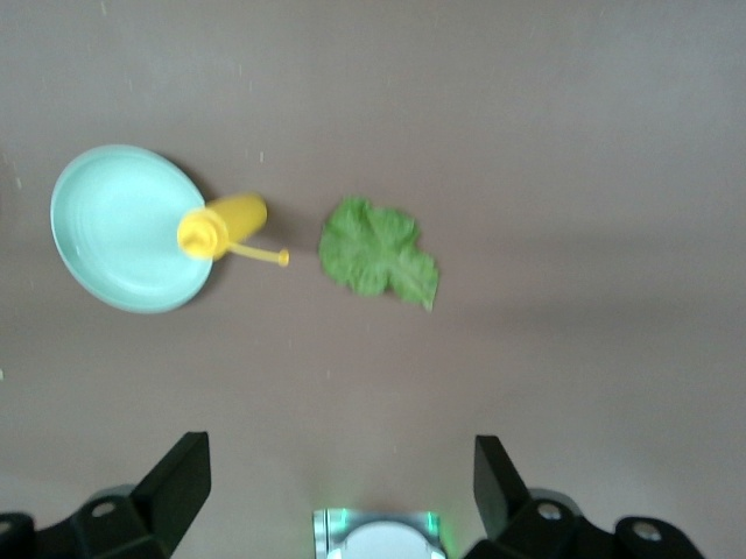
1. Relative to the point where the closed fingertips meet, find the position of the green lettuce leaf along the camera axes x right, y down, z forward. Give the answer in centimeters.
(1.1, -10.1, 37.9)
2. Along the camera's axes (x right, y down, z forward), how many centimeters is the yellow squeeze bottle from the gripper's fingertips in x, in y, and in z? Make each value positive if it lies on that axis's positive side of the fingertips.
(-13.0, -11.2, 25.1)
